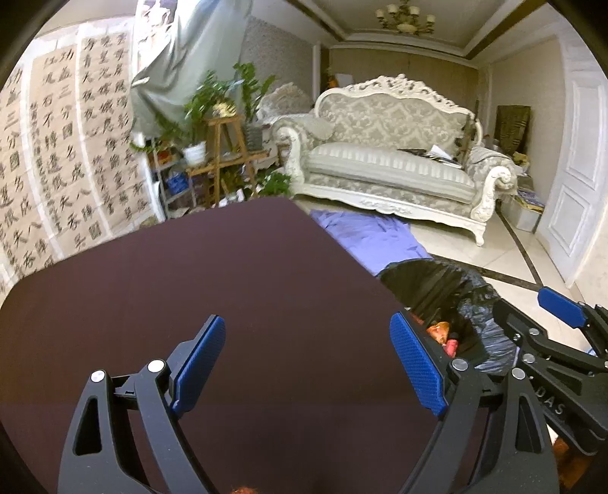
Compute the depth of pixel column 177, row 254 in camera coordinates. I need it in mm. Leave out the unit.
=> 296
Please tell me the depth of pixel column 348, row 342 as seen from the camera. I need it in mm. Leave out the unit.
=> 193
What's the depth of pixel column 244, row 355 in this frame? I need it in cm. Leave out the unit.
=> 18.1
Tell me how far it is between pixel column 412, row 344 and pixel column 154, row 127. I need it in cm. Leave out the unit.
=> 141.5
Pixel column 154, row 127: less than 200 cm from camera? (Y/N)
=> Y
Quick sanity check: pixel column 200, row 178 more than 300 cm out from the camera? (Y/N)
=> N
